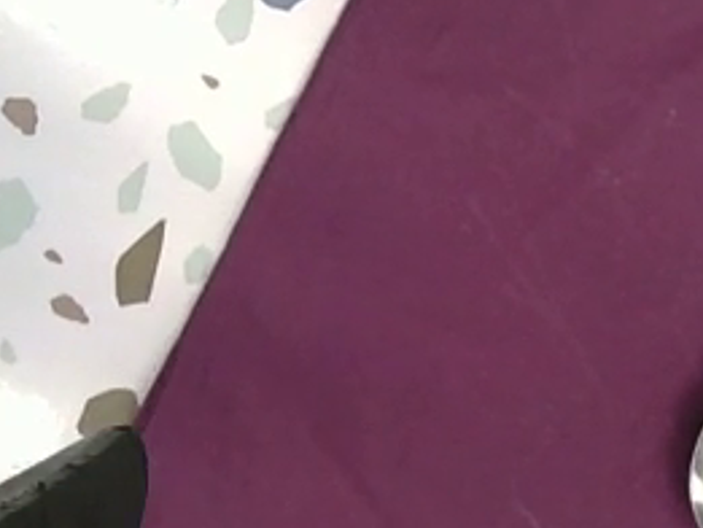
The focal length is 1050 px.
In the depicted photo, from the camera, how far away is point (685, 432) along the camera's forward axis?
33.4 cm

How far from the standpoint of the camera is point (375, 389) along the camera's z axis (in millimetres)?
323

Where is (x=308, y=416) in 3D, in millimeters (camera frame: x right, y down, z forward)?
(-12, 46, 323)

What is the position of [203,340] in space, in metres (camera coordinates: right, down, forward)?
(-0.042, 0.022, 0.317)

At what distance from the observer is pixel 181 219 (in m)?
0.313

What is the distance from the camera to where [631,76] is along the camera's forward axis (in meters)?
0.317

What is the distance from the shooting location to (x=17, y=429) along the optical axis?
1.044ft

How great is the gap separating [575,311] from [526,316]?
0.016m

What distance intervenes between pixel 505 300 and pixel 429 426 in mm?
46

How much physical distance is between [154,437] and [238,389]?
28 mm

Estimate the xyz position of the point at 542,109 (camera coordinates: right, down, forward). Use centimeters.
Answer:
(5.8, -4.7, 31.6)

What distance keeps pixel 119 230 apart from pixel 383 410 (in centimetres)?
9.4

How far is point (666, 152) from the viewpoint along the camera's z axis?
321 millimetres

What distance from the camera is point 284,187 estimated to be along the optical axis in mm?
313

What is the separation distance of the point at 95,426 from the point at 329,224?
0.295ft

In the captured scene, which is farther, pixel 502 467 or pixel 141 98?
pixel 502 467

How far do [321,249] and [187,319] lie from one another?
0.144ft

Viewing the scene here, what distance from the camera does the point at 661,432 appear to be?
33.3 centimetres

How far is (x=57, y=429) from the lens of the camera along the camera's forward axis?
319 mm
